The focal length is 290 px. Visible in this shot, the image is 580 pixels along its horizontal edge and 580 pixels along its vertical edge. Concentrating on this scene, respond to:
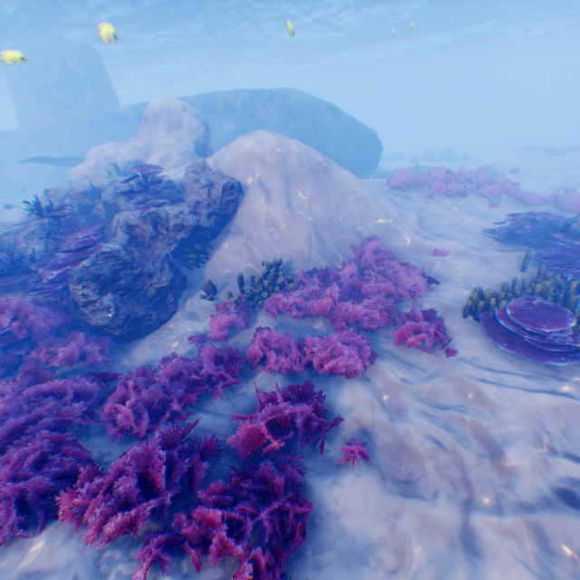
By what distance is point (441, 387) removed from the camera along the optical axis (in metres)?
5.10

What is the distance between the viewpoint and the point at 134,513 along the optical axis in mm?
2936

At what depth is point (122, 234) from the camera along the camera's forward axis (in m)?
6.97

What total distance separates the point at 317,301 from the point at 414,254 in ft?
14.9

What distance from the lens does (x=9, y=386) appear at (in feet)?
15.4

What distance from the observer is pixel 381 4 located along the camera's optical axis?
79.3 ft

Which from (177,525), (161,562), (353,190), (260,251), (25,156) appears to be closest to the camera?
(161,562)

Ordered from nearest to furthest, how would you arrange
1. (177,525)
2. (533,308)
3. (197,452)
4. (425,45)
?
(177,525) → (197,452) → (533,308) → (425,45)

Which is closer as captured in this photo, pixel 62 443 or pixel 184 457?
pixel 184 457

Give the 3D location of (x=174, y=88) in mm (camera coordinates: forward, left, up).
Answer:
(53906, 21478, 37482)

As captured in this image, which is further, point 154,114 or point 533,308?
point 154,114

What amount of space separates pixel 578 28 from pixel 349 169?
150 ft

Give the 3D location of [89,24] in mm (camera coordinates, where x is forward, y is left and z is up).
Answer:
(22938, 15877, 21038)

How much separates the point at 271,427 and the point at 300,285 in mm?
4152

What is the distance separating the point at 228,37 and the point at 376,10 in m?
14.2

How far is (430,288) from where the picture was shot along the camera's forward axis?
7.90m

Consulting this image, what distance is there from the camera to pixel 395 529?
11.0 ft

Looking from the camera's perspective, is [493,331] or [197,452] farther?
[493,331]

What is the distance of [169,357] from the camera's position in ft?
18.3

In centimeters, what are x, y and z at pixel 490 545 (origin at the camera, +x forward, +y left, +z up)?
(320, -221, -281)

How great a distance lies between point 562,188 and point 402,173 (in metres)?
10.2

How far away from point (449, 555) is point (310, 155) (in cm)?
991

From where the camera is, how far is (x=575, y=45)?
4809cm
